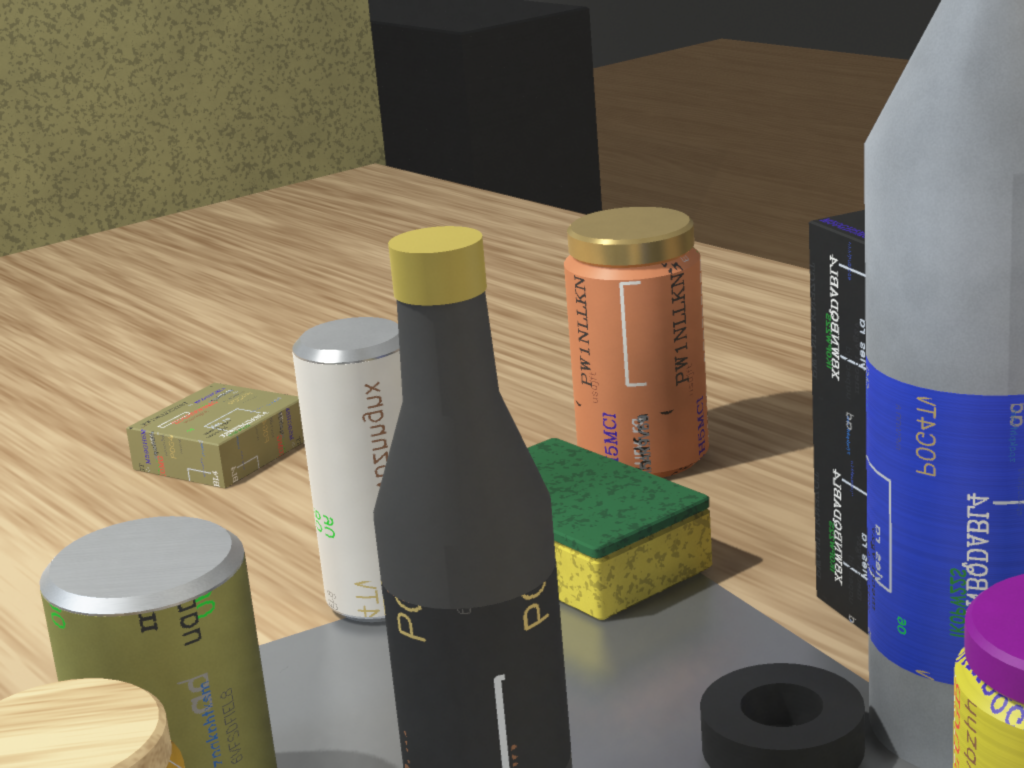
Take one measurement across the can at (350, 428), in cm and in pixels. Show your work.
True size: about 13.9 cm
Endpoints: (344, 319), (362, 621)
Size in pixels = sqrt((362 - 344)^2 + (621 - 319)^2) = 303 px
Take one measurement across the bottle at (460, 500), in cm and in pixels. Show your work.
True size: about 5.8 cm
Endpoints: (374, 508), (549, 493)
Size in pixels = sqrt((549 - 374)^2 + (508 - 493)^2) = 176 px
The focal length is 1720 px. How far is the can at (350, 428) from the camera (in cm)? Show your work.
Distance from the camera = focal length * true size / size in pixels = 1720 * 13.9 / 303 = 78.9 cm
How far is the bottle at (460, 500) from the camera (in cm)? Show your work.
Distance from the camera = focal length * true size / size in pixels = 1720 * 5.8 / 176 = 56.7 cm
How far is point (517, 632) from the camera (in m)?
0.566
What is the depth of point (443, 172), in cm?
318.4
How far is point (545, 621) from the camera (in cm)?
57.5
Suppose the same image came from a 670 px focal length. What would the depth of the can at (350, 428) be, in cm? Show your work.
Distance from the camera = focal length * true size / size in pixels = 670 * 13.9 / 303 = 30.7 cm
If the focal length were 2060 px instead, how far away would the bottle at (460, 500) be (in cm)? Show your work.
Distance from the camera = focal length * true size / size in pixels = 2060 * 5.8 / 176 = 67.9 cm
